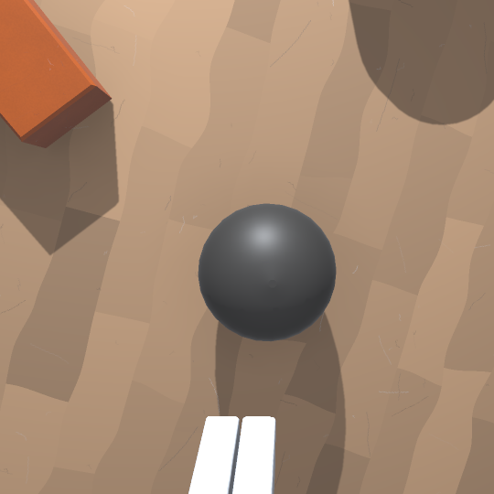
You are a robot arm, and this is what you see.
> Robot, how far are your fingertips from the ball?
~0.097 meters
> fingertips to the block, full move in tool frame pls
0.108 meters to the left, then 0.070 meters up, then 0.147 meters forward
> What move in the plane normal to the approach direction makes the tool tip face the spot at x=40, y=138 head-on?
0.111 meters to the left, then 0.039 meters up
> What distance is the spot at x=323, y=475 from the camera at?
~0.278 meters
